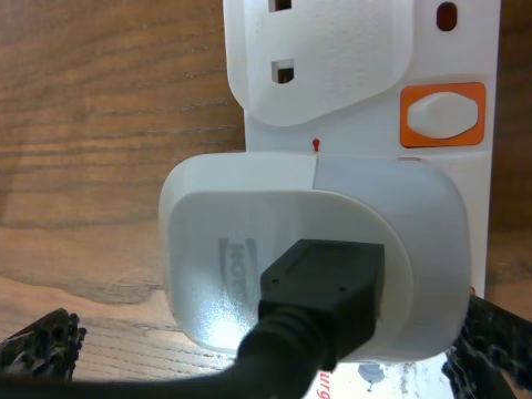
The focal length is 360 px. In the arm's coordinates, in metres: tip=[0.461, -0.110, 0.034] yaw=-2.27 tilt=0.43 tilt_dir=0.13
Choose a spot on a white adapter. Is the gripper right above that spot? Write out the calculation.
White adapter: pixel (361, 75)
Where the gripper would land: (240, 329)
Offset right in the image: about 0.027 m
Offset up in the image: about 0.066 m
Image right, in the arm's axes = (cos(yaw), sin(yaw)) = (cos(-2.27), sin(-2.27)) = (-0.644, -0.765)
Image up, in the arm's axes = (-sin(yaw), cos(yaw)) = (0.765, -0.644)
Move = offset right * image right + offset up * image up = 0.027 * (-0.644, -0.765) + 0.066 * (0.765, -0.644) = (0.033, -0.063) m
New position = tip + move = (0.461, -0.110) + (0.033, -0.063) = (0.494, -0.173) m
Length of the move = sqrt(0.033^2 + (-0.063)^2) = 0.071 m
Lined up (within 0.02 m)? 0.071 >= 0.02, so no
